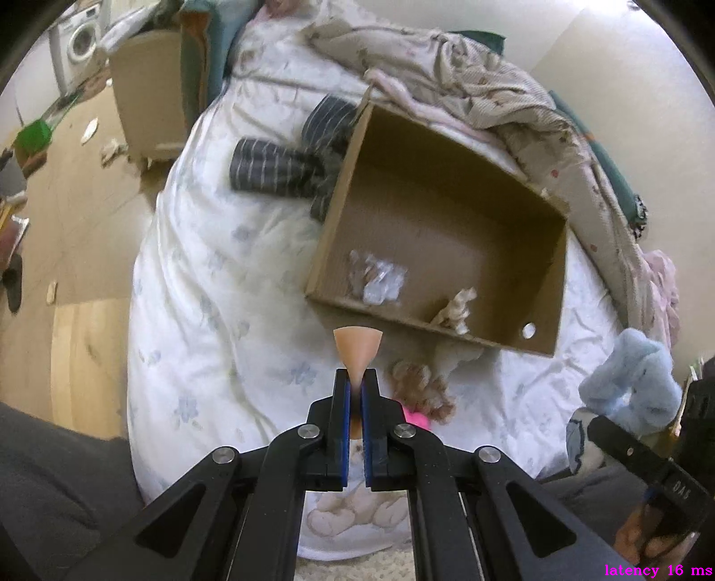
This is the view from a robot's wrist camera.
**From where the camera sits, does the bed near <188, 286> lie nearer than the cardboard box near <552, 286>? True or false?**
True.

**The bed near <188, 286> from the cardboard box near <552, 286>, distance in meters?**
About 0.421 m.

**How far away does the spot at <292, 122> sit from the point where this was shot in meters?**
About 0.381 m.

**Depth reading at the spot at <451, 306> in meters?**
About 0.297 m.

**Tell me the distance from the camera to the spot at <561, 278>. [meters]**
About 0.271 m.

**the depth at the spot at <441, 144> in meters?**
About 0.232 m.

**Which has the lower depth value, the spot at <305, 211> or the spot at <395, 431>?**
The spot at <395, 431>.

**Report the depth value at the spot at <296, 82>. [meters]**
About 0.433 m.

